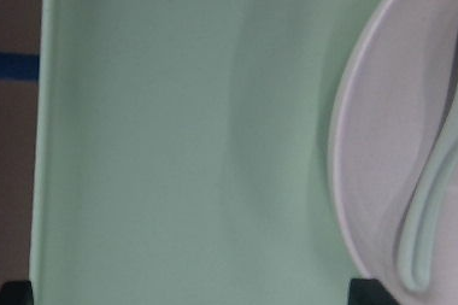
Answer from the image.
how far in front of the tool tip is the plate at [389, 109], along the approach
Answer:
10.3 centimetres or so.
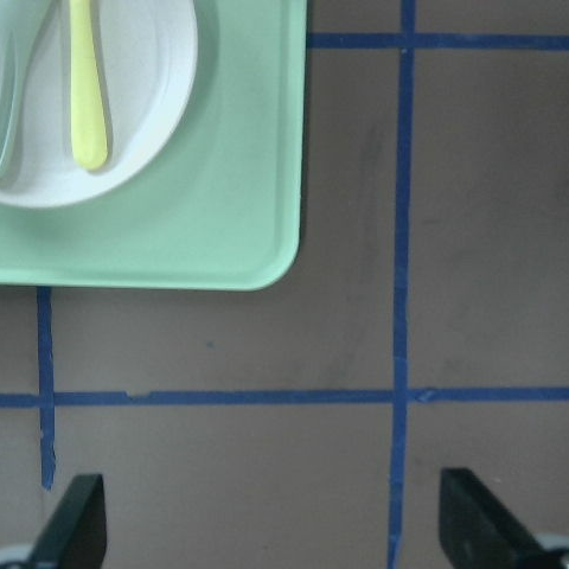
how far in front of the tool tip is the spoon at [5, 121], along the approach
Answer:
21.3 centimetres or so.
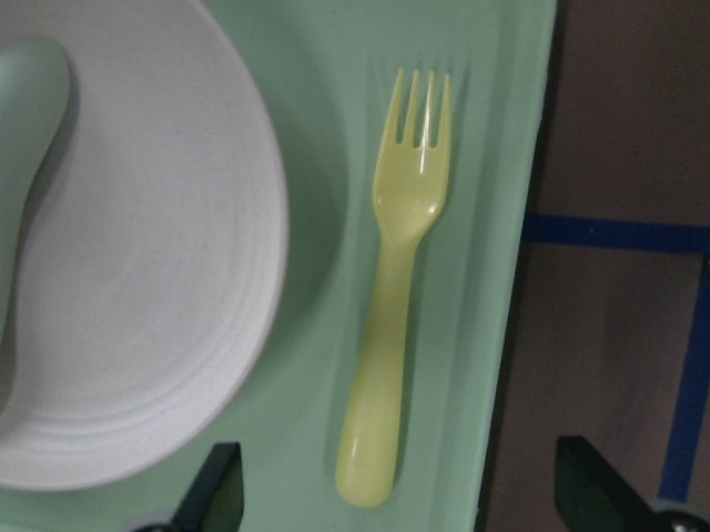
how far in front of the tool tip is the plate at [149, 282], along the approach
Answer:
4.0 centimetres or so.
